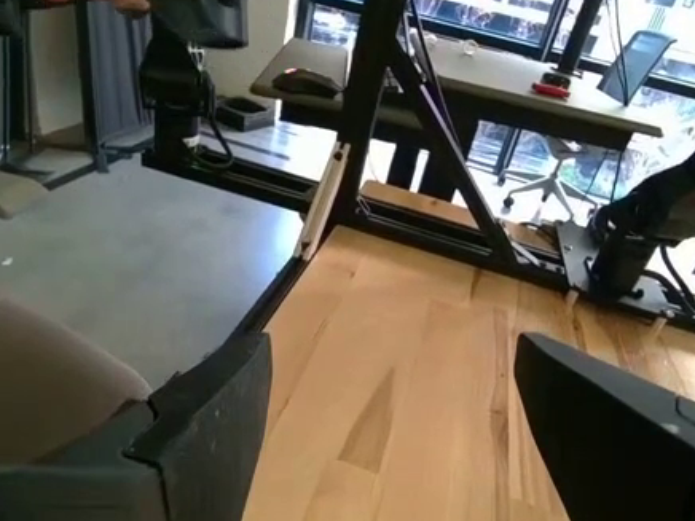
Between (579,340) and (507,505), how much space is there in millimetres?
258

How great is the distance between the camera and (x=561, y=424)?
8.7cm

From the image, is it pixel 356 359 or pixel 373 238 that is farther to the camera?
pixel 373 238

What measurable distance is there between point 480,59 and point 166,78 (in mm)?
829

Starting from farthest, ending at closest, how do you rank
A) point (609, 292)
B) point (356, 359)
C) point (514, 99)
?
point (514, 99), point (609, 292), point (356, 359)

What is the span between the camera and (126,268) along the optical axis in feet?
6.412

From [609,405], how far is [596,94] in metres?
1.238

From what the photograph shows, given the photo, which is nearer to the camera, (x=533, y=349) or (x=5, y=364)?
(x=533, y=349)

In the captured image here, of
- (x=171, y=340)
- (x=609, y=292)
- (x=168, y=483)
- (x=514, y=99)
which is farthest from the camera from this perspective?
(x=171, y=340)

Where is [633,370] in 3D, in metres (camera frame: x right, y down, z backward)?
(0.300, 0.115, -0.534)

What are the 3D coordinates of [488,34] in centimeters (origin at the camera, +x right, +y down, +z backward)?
(88.7, -142.2, -322.6)

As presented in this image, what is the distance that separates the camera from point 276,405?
1.314 feet

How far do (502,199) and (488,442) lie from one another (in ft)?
9.984

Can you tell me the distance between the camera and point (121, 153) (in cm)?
287.2

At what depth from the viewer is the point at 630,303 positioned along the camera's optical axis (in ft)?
2.020

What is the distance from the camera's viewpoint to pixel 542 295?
63.1 cm

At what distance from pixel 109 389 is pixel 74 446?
690 mm

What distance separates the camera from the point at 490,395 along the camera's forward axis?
0.457m

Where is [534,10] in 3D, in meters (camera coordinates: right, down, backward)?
(1.138, -1.521, -3.110)

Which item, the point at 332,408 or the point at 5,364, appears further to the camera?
the point at 5,364

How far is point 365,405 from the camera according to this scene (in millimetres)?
419

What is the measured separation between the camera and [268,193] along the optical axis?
0.705 metres

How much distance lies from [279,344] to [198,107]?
365 millimetres
